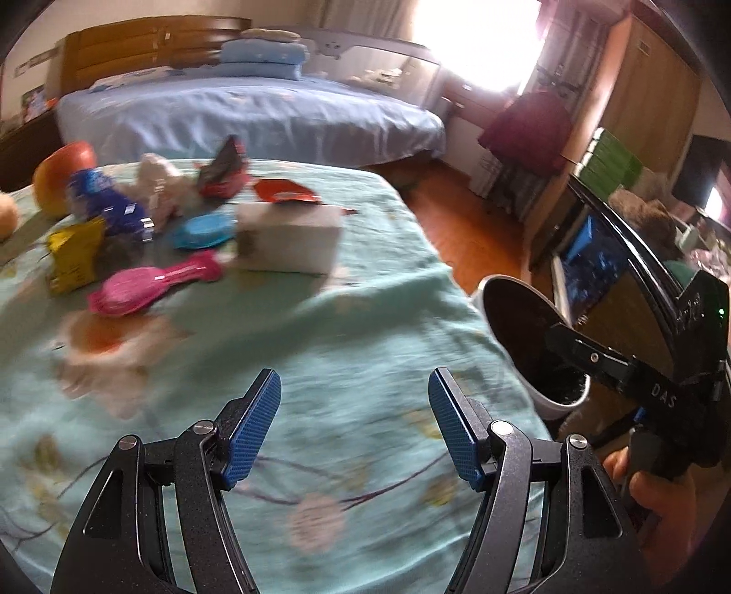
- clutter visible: yes
